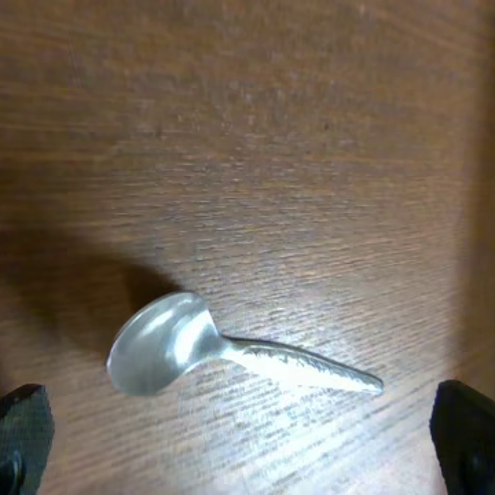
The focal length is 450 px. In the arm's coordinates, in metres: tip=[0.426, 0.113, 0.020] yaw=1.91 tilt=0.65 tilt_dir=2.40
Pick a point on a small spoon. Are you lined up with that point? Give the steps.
Small spoon: pixel (168, 338)
Spot straight below the gripper: (180, 359)
Offset right in the image ~ -0.004 m
Offset up in the image ~ 0.007 m
Image right, in the arm's axes = (cos(yaw), sin(yaw)) = (cos(1.91), sin(1.91)) = (-0.333, 0.943)
Image up, in the arm's axes = (-sin(yaw), cos(yaw)) = (-0.943, -0.333)
Move = offset right * image right + offset up * image up = -0.004 * (-0.333, 0.943) + 0.007 * (-0.943, -0.333) = (-0.005, -0.006) m
New position = tip + move = (0.426, 0.113) + (-0.005, -0.006) = (0.421, 0.107) m
Length of the move = sqrt((-0.005)**2 + (-0.006)**2) = 0.008 m
Lined up (within 0.02 m)? 0.008 < 0.02, so yes
